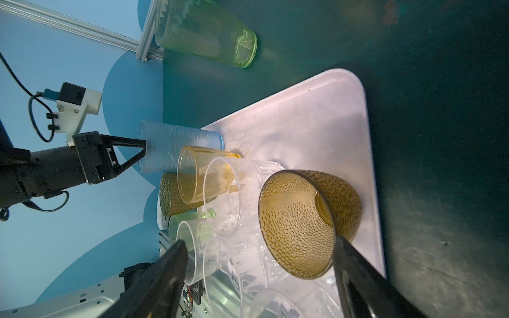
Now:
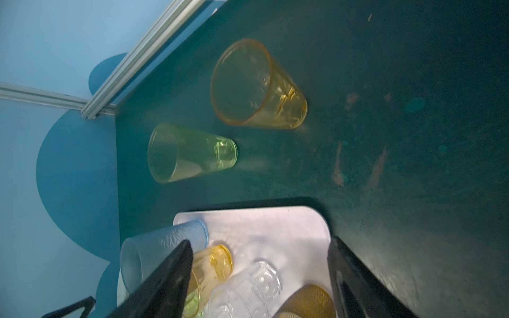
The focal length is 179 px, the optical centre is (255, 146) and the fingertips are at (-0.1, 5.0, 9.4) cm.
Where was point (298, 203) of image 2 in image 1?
[324, 70]
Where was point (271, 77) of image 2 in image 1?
out of view
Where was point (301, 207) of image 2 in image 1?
[327, 78]
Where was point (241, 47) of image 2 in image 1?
out of view
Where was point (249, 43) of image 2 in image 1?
out of view
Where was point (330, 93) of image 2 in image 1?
out of view
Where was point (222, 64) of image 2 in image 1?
out of view
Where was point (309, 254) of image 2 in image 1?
[331, 139]
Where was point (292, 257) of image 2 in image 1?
[309, 149]
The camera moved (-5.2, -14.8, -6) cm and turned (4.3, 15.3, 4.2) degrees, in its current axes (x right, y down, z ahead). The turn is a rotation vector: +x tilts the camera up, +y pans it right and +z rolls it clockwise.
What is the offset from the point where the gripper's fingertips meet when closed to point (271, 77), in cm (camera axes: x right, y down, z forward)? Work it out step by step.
In image 1: out of view, so can't triangulate
Depth ≈ 16.1 cm
Right of the camera ≈ 1.4 cm
Down from the camera ≈ -5.8 cm
From the fingertips = (right, down, depth) − fingertips = (1.4, -5.8, 16.1) − (-0.1, 5.0, 9.4) = (1.5, -10.8, 6.7) cm
Between the fingers? no
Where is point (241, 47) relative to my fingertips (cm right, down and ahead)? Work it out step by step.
In image 1: out of view, so can't triangulate
Depth ≈ 18.6 cm
Right of the camera ≈ -1.5 cm
Down from the camera ≈ -9.5 cm
From the fingertips = (right, down, depth) − fingertips = (-1.5, -9.5, 18.6) − (-0.1, 5.0, 9.4) = (-1.4, -14.5, 9.2) cm
Between the fingers? no
